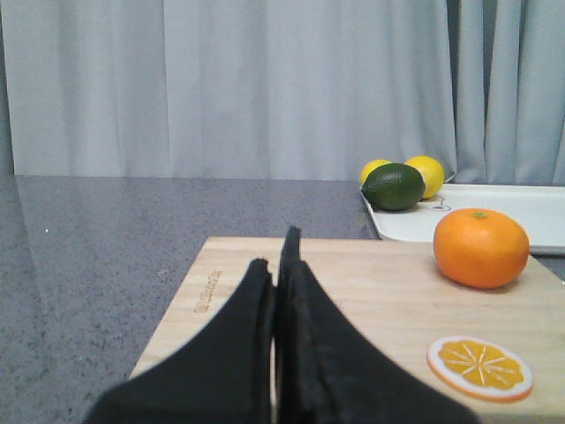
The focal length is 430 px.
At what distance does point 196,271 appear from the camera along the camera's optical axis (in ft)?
1.268

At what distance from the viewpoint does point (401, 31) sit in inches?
28.64

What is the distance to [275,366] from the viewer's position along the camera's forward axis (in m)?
0.107

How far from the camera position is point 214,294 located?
346mm

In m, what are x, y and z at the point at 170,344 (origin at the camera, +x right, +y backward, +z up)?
(-0.073, -0.281, -0.098)

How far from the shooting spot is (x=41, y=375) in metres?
0.276

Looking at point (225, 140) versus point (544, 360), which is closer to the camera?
point (544, 360)

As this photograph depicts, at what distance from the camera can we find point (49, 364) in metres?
0.287

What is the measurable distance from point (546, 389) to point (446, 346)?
0.057 metres

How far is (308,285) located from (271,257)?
0.317 m

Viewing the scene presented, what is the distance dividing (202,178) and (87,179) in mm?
205

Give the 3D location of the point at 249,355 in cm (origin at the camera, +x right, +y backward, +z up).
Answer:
(-0.6, -7.1, -2.7)

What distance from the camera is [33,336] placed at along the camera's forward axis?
318 mm

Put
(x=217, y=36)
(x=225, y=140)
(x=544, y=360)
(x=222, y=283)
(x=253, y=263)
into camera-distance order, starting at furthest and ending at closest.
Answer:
(x=225, y=140) → (x=217, y=36) → (x=222, y=283) → (x=544, y=360) → (x=253, y=263)

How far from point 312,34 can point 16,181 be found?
577 mm

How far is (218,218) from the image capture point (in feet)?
1.908

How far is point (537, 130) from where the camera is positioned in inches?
30.49

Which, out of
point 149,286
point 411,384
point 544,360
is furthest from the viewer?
point 149,286

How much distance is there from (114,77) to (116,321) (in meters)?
0.540

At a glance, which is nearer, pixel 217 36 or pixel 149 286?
pixel 149 286

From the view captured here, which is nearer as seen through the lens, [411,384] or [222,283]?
[411,384]

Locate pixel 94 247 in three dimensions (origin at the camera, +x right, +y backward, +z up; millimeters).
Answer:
(-210, -483, -61)

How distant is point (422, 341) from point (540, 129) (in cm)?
64.2
